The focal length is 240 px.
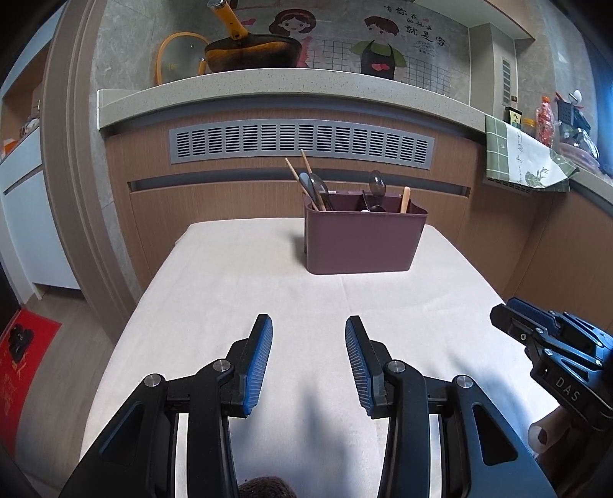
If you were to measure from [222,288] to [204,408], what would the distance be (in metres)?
0.281

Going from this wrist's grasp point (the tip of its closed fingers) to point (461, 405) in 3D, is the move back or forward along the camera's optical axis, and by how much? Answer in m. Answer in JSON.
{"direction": "back", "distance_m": 0.079}

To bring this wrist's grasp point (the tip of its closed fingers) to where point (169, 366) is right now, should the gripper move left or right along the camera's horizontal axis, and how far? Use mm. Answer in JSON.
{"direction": "left", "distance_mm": 150}

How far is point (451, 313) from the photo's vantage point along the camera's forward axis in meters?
0.287

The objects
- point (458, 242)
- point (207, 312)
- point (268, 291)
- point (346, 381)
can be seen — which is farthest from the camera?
point (458, 242)

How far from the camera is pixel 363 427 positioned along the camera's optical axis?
0.549 feet

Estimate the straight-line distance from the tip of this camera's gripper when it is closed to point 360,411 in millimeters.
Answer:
128

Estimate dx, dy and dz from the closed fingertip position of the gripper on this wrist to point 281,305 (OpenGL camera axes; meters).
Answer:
(-0.034, -0.025, -0.169)

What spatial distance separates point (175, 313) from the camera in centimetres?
27.0

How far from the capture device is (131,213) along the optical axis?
471mm

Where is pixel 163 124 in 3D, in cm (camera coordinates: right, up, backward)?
(-31.1, 29.0, -37.6)

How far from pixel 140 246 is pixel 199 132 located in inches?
13.62

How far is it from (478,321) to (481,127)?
46.5 cm

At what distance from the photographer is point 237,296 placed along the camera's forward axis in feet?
1.016

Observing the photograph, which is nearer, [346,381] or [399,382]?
[399,382]

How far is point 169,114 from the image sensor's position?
0.368 metres

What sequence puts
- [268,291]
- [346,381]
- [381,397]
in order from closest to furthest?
[381,397] → [346,381] → [268,291]

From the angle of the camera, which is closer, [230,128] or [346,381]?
[346,381]

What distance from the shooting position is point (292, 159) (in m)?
0.454

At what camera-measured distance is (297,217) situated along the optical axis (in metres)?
0.524

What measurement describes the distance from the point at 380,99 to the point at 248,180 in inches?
12.86

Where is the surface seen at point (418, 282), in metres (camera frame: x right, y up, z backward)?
(0.178, -0.037, -0.348)

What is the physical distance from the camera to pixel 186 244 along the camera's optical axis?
1.379ft

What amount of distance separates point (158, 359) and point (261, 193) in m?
0.385

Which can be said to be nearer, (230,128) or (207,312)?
(207,312)

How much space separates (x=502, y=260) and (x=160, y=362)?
3.234ft

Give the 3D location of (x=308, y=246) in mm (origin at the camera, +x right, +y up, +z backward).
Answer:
(1, 17, -341)
